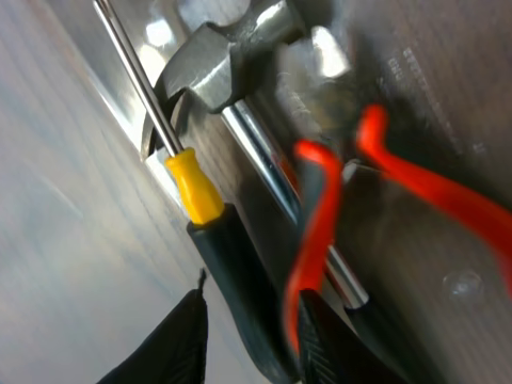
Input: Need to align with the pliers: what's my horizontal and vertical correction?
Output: Right by 72 mm, up by 20 mm.
